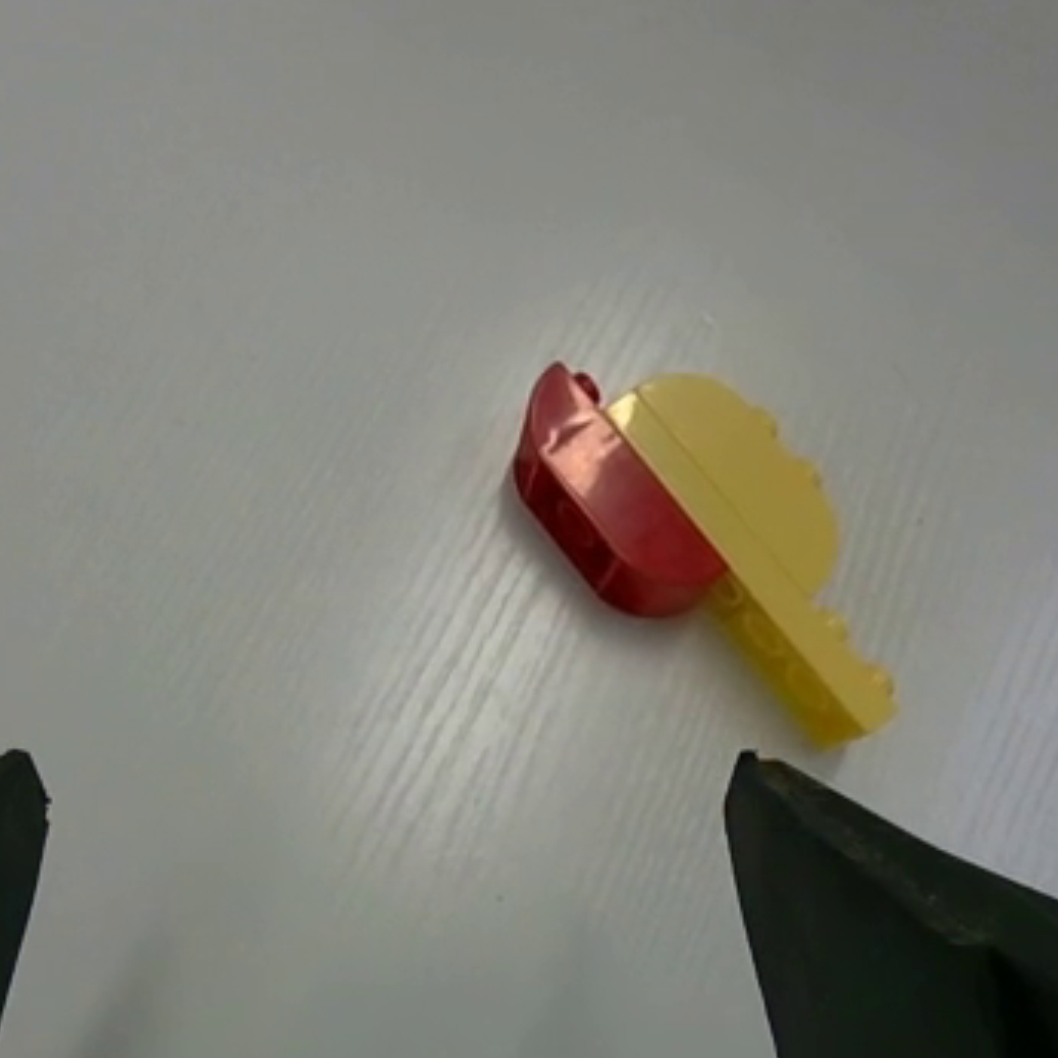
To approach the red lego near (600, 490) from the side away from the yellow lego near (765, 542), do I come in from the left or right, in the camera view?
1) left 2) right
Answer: 1
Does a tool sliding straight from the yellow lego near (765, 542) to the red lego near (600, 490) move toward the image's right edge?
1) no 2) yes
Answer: 1
